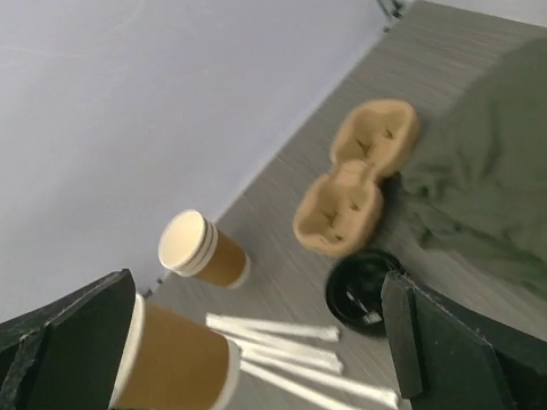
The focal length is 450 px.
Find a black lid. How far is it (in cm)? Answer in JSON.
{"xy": [357, 278], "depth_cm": 50.6}
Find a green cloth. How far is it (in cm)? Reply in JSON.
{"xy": [516, 181], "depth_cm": 44.6}
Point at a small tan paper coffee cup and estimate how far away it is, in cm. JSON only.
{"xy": [179, 367], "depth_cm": 32.5}
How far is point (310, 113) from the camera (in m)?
0.810
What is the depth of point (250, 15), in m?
0.692
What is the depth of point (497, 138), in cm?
47.2
